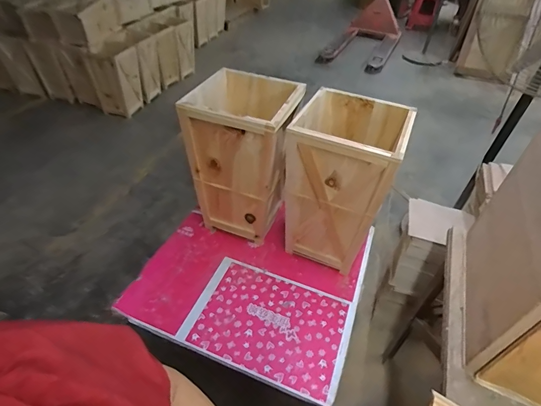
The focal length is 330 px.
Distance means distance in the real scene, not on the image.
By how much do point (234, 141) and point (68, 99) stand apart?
1.673 metres

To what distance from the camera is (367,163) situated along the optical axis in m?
0.714

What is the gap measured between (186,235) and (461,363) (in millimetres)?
773

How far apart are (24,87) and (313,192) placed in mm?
1695

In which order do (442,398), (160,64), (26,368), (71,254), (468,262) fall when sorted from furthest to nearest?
(160,64) > (71,254) > (468,262) > (442,398) > (26,368)

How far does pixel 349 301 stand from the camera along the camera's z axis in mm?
927

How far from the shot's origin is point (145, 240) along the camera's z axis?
5.098ft

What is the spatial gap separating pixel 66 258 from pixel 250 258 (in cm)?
89.4

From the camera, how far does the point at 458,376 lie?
550 mm

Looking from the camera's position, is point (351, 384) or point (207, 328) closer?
point (207, 328)

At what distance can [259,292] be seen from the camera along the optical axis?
3.028 ft

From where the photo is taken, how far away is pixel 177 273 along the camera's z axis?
0.934m

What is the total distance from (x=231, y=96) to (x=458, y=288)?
734mm

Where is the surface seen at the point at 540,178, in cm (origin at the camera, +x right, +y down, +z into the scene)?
(43.7, -4.0, 53.4)

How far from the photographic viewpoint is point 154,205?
1630 millimetres

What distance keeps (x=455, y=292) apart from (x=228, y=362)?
522 mm

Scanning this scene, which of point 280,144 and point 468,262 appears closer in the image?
point 468,262

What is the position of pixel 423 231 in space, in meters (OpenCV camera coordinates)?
(0.452, 0.084, 0.976)

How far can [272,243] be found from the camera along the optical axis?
3.375 feet

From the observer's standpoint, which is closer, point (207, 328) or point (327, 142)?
point (327, 142)

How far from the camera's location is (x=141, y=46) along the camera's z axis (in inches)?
80.01

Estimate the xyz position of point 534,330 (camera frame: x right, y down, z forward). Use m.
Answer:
(0.351, 0.170, 0.439)

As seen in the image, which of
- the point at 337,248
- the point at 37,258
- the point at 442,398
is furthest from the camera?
the point at 37,258
